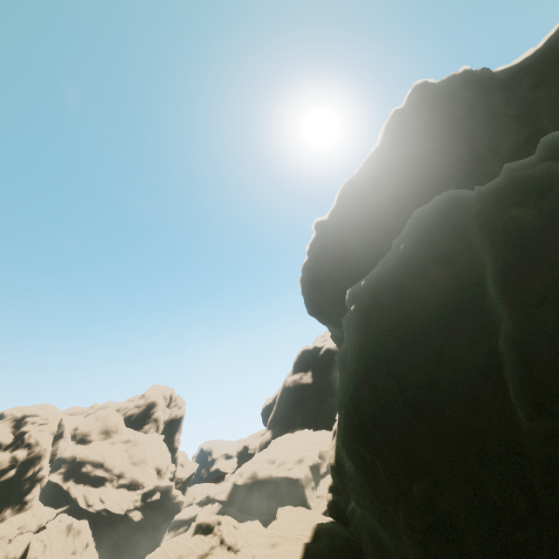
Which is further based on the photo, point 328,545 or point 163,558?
point 163,558

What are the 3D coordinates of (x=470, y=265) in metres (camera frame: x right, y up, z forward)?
(9.24, 0.66, 13.54)

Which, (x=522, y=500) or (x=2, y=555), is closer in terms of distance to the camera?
(x=522, y=500)

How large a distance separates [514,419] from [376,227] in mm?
25768

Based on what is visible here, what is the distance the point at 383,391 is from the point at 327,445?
7017 centimetres

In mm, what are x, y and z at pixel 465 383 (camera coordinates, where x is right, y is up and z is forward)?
(8680, -4840, 13070)

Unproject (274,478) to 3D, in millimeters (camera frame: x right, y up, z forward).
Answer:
(-1158, -47899, 67375)

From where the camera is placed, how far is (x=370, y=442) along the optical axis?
1379cm

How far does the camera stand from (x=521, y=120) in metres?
29.1

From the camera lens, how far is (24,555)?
4150 centimetres

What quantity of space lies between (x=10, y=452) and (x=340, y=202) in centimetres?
6961

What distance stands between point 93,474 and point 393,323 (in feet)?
279

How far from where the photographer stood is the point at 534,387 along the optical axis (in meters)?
10.6

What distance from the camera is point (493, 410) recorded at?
40.2 ft

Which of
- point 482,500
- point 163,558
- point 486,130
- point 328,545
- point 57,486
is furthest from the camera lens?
point 57,486

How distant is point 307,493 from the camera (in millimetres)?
60531

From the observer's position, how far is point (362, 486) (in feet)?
50.4

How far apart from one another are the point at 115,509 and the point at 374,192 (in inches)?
3147

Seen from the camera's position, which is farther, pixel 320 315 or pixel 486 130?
pixel 320 315

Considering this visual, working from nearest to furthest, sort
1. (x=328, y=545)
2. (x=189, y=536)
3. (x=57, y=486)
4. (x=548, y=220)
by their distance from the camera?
(x=548, y=220) < (x=328, y=545) < (x=189, y=536) < (x=57, y=486)

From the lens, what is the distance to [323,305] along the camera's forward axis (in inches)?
1769

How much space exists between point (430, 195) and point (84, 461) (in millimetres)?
93352

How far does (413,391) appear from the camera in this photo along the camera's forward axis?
44.0 ft
